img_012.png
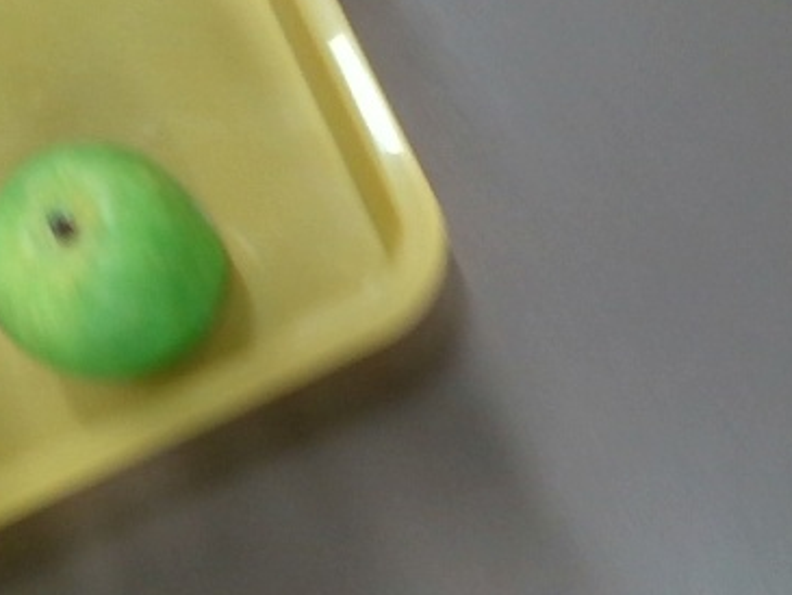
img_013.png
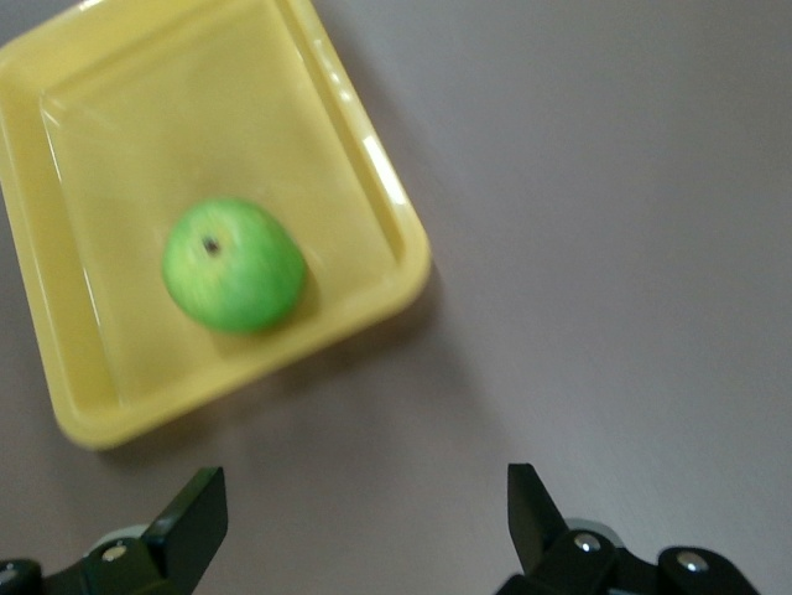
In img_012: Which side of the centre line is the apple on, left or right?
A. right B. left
B

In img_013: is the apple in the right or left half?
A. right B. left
B

